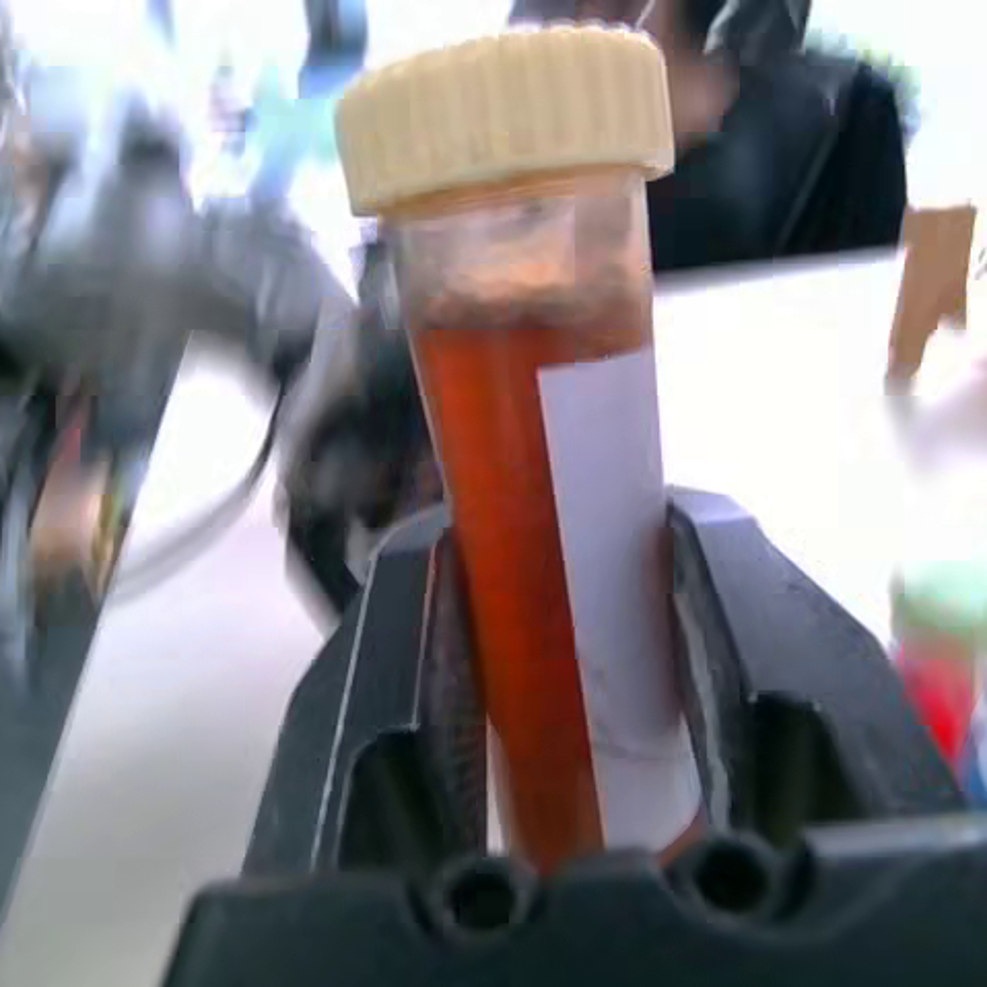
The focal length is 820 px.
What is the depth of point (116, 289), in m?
0.273
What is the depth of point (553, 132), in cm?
6.6
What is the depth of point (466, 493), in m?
0.081
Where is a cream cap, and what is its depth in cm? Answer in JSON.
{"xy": [483, 112], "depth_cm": 6.6}
